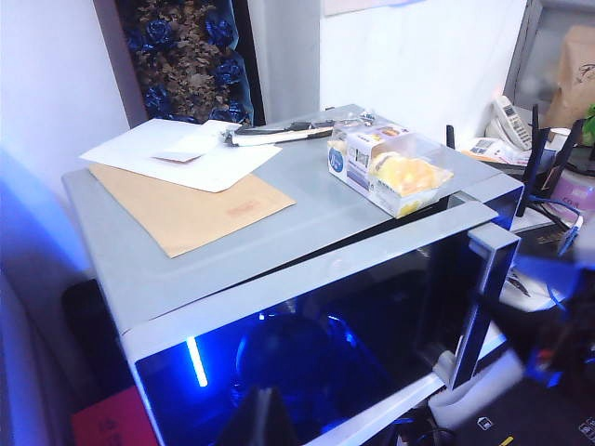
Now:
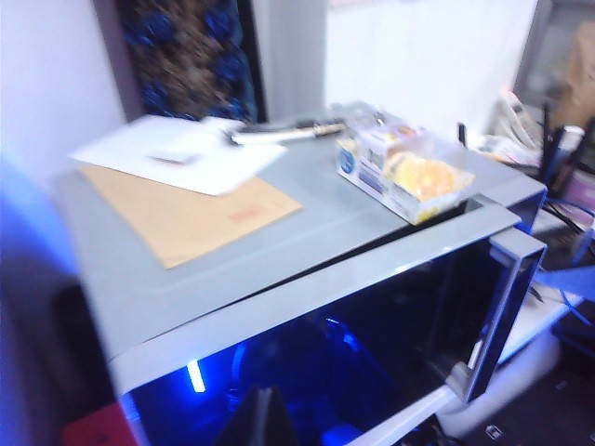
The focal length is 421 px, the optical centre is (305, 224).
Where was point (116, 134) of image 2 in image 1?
[123, 136]
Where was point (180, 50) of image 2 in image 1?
[181, 56]
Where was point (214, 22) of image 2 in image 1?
[213, 29]
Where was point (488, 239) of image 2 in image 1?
[466, 232]
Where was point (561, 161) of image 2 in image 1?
[547, 161]
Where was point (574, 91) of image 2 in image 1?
[563, 94]
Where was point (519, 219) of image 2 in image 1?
[496, 215]
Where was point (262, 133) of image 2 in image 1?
[259, 135]
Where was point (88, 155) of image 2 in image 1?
[97, 156]
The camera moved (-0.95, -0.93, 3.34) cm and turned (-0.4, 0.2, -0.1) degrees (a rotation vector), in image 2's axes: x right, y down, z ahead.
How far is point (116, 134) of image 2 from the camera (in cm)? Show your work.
Same point in image 1: (123, 136)
Lens distortion: small
Without the rotation = (123, 136) rotated by (0.4, -0.2, 0.1) degrees = (121, 132)
Parallax in x = 121 - 116 = 5 px, too small to triangulate
Depth ≈ 54.8 cm
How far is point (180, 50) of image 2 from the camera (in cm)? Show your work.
Same point in image 1: (181, 56)
Lens distortion: small
Without the rotation = (181, 56) rotated by (0.4, -0.2, 0.1) degrees = (179, 52)
Parallax in y = 52 - 50 = 2 px, too small to triangulate
Depth ≈ 65.8 cm
